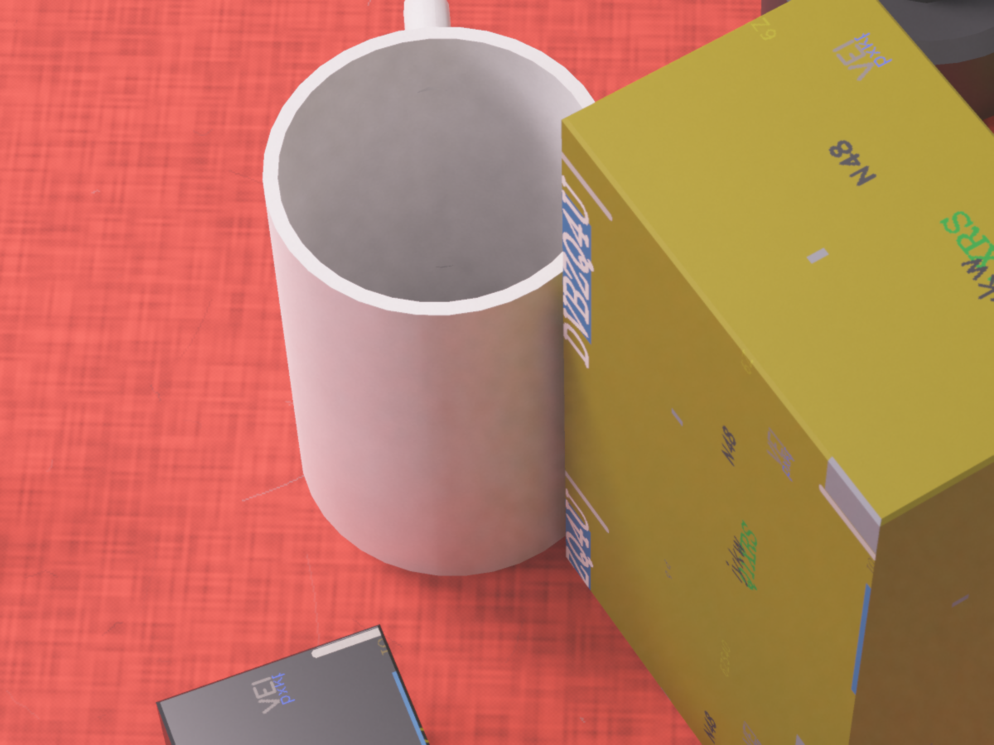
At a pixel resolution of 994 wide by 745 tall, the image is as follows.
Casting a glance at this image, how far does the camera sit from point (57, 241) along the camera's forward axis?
0.837 m

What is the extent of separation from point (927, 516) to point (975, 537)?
0.076 ft

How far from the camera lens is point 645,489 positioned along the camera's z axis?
71.0cm

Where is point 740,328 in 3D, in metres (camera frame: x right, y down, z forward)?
(0.043, -0.008, 0.621)

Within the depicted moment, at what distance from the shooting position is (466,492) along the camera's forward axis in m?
0.756

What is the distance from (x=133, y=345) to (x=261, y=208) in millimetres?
48

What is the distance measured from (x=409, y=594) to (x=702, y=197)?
17.9 cm

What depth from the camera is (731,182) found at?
0.638m

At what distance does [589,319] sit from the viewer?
690 mm

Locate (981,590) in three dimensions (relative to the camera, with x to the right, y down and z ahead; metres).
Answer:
(0.089, 0.040, 0.650)

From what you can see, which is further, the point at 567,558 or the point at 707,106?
the point at 567,558

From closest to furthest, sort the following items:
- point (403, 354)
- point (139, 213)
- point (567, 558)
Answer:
point (403, 354) → point (567, 558) → point (139, 213)

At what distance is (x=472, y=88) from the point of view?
29.35 inches

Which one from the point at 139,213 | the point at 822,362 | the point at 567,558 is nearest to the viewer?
the point at 822,362

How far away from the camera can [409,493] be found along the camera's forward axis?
0.758 metres

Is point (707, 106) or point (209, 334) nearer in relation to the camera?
point (707, 106)

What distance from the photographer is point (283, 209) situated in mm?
710

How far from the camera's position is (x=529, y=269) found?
0.796 meters

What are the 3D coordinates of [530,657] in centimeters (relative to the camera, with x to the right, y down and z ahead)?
(0.7, 6.3, 77.6)

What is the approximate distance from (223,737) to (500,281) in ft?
0.455

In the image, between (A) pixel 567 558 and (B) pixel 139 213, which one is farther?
(B) pixel 139 213

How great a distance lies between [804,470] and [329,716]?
14.8 cm

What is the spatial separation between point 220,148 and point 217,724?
0.178 m
